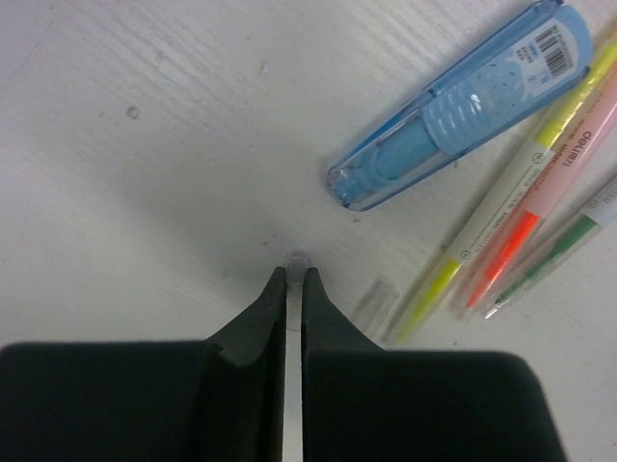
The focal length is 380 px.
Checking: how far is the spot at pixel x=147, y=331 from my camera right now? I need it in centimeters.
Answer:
16.6 cm.
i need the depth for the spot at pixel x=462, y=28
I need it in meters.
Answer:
0.113 m.
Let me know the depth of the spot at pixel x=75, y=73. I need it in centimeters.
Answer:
12.2 cm.
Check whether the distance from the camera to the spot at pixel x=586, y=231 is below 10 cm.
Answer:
No.
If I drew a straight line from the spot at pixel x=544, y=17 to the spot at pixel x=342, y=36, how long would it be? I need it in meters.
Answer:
0.056 m.
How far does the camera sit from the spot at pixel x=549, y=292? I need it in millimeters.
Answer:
152 mm.
